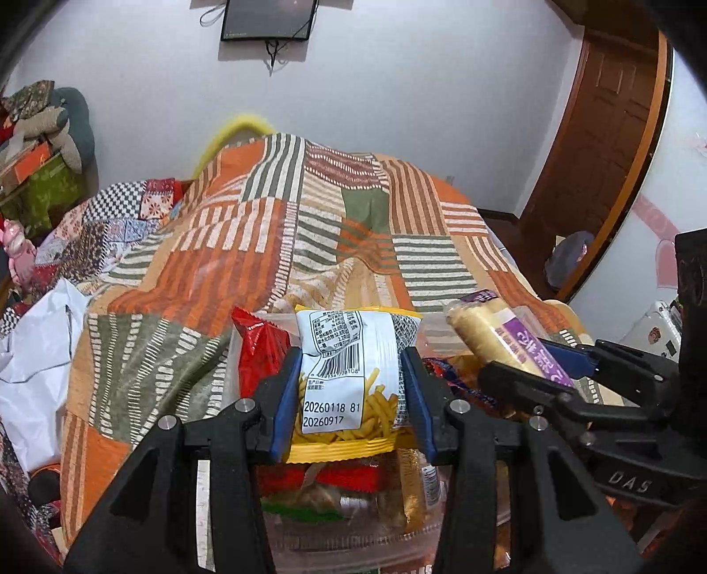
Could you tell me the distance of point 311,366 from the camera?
4.05 inches

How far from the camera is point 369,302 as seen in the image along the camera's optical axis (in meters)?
0.360

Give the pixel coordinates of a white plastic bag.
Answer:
[35, 367]

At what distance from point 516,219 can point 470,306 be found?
7.867ft

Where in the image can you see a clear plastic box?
[353, 534]

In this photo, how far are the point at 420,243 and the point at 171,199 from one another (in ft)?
2.286

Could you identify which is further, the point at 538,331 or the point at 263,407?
the point at 538,331

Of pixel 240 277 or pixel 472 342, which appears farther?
pixel 240 277

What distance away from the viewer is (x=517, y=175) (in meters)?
1.768

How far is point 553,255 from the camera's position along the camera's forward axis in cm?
144.7

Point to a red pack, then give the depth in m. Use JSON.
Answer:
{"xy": [256, 353], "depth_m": 0.141}

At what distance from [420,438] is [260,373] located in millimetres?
92

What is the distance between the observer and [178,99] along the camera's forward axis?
2.788ft

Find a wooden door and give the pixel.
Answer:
[597, 146]

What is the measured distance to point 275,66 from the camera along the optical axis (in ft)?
2.989

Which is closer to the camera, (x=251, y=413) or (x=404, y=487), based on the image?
(x=251, y=413)

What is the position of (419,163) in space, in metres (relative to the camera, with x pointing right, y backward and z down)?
(0.402, -1.526, -0.751)

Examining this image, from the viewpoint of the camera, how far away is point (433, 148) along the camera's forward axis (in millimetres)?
1466

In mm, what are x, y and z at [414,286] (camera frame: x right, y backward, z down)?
(90, -404, 2)

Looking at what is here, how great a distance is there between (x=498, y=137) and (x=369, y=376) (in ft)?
6.558

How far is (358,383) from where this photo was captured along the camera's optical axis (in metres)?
0.096
